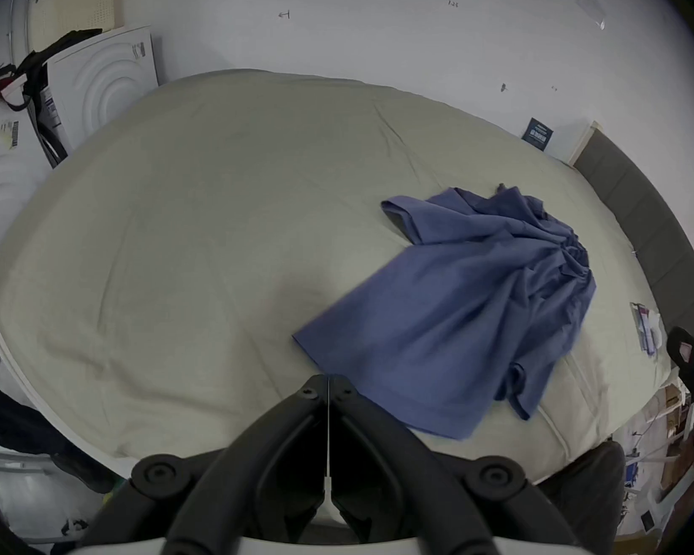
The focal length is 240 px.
nearer item, the surface at column 450, row 444 vs the surface at column 174, row 427: The surface at column 174, row 427.
range to the surface at column 166, row 299: 18.7 cm.
measured depth of the surface at column 462, row 322: 21.8 cm.
the surface at column 319, row 322 depth value: 20.0 cm.
